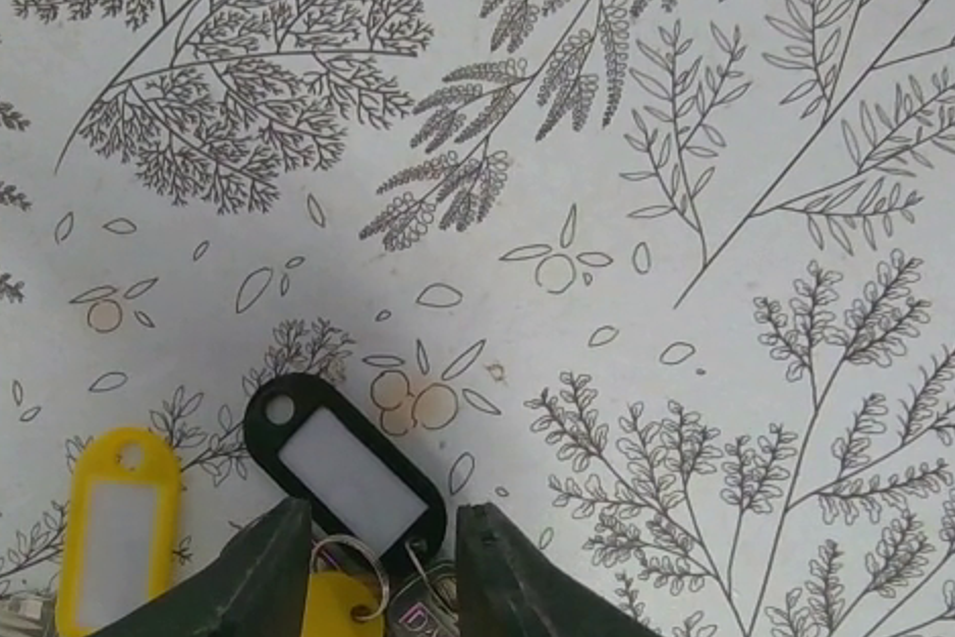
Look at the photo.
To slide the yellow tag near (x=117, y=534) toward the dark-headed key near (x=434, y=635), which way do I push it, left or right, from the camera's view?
right
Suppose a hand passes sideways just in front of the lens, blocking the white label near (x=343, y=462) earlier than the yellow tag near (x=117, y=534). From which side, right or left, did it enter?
right
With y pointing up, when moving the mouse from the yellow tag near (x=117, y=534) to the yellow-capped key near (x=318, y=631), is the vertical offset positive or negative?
negative
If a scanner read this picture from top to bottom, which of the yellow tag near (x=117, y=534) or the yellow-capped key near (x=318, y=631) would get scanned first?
the yellow tag
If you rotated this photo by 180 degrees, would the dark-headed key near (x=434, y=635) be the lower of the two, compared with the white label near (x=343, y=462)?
no
